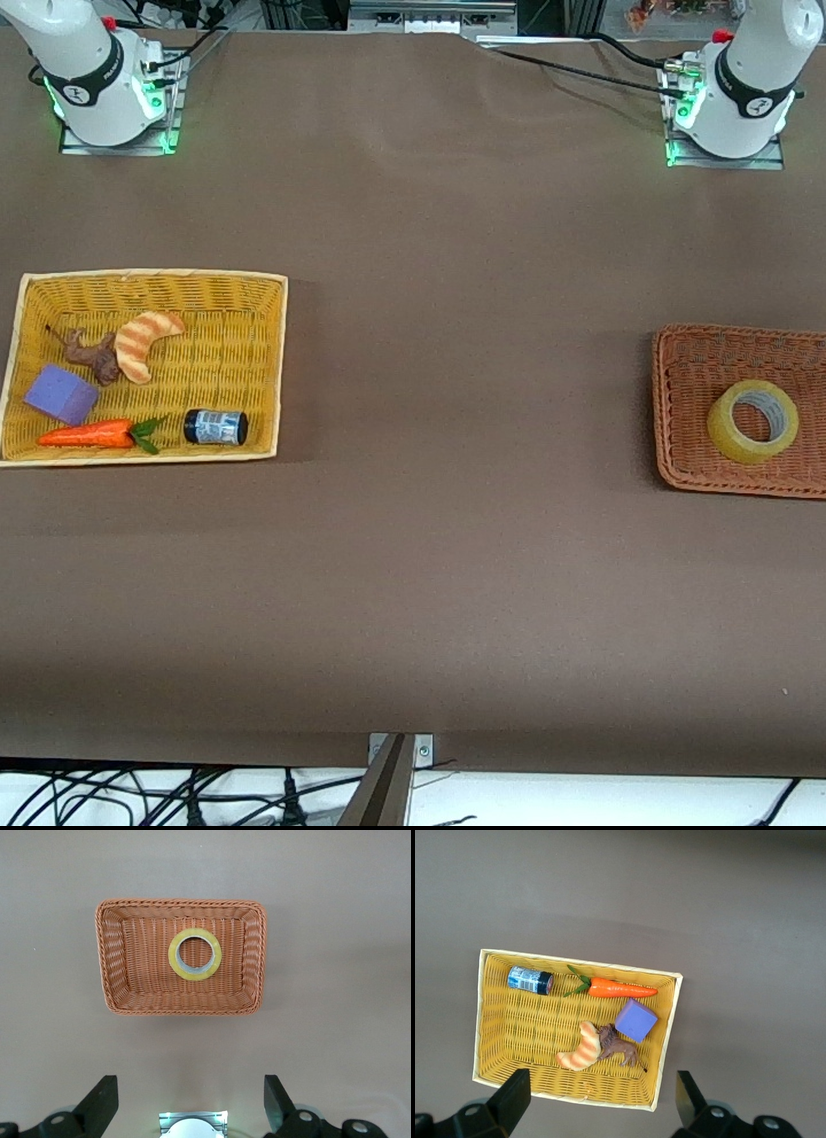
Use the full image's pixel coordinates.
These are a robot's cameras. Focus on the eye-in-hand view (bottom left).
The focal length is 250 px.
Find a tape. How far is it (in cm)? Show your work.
Location: (217, 955)
Endpoints: (168, 954), (221, 954)
Span in pixels = 221 - 168 = 53 px
True span: about 11.3 cm
Depth = focal length * true span / span in pixels = 250 * 11.3 / 53 = 53.3 cm
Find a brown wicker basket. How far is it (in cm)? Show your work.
Location: (116, 958)
Endpoints: (99, 956), (265, 956)
Span in pixels = 265 - 99 = 166 px
True span: about 34.5 cm
Depth = focal length * true span / span in pixels = 250 * 34.5 / 166 = 52.0 cm
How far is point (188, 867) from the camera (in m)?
0.53
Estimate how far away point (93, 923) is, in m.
0.55
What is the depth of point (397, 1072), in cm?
68.4
